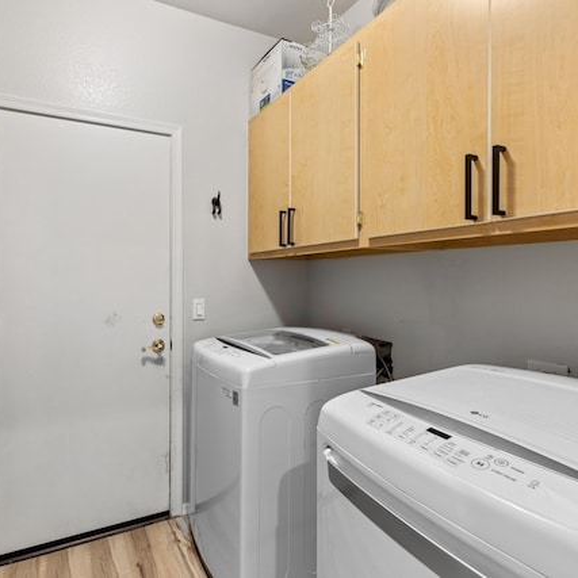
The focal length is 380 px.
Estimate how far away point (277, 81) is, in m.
1.90
